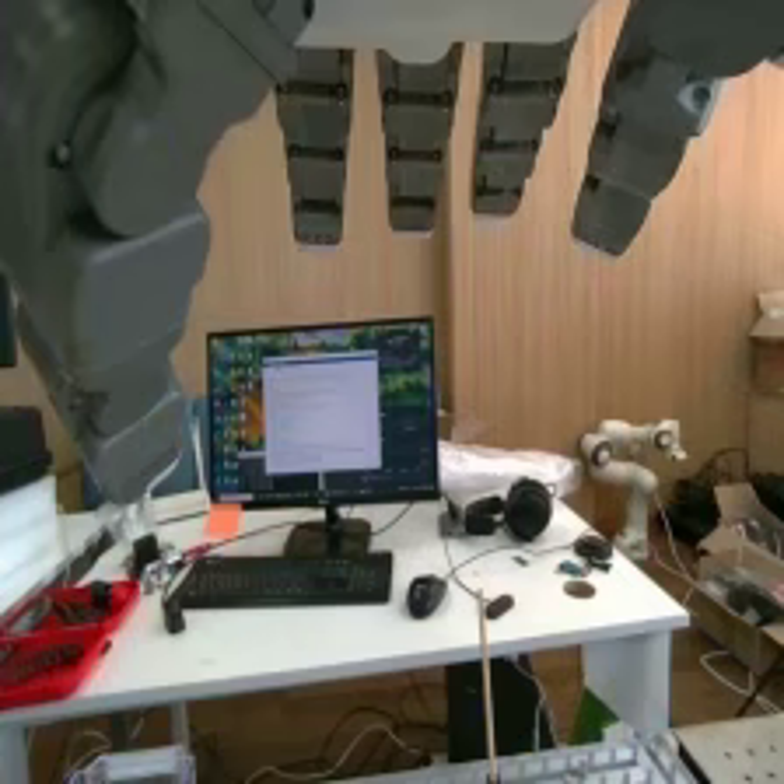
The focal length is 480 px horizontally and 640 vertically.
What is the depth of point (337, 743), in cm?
165.2
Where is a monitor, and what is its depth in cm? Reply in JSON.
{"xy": [323, 411], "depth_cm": 112.8}
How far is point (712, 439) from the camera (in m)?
2.995
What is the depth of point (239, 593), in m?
0.945
